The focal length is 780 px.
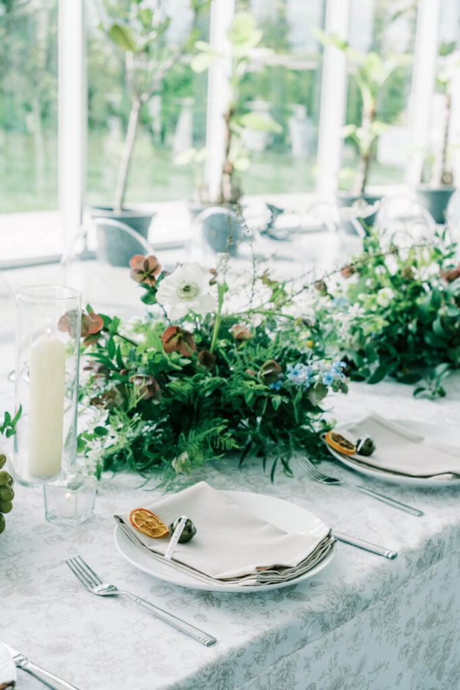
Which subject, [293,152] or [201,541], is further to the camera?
[293,152]

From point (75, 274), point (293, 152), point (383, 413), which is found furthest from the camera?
point (293, 152)

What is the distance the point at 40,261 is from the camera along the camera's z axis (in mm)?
4738

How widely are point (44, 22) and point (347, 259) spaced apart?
2.98m

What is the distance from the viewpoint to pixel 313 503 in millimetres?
1132

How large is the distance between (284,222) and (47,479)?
1.47 m

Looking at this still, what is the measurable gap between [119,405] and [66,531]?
25 centimetres

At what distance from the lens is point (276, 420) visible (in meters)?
1.27

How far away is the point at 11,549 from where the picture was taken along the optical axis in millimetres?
960

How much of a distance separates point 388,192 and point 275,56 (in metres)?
2.08

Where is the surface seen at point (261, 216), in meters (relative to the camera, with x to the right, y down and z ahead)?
(0.10, -0.41, 2.52)

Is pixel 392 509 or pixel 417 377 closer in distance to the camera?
pixel 392 509

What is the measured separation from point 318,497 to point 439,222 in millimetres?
5909

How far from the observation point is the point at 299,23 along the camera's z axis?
20.2ft

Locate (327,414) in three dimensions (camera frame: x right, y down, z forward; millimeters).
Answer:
(185, 133, 1487)

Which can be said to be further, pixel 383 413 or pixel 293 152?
pixel 293 152

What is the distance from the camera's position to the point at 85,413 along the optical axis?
4.65ft

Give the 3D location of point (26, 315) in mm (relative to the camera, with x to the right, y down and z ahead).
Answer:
(-257, -38, 990)

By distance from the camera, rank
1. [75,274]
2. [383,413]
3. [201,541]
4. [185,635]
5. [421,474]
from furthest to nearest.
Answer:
[75,274] → [383,413] → [421,474] → [201,541] → [185,635]

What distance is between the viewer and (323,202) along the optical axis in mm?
2707

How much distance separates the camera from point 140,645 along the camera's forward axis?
0.79 metres

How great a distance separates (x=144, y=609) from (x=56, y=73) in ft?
14.1

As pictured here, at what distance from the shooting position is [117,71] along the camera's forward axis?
4902 millimetres
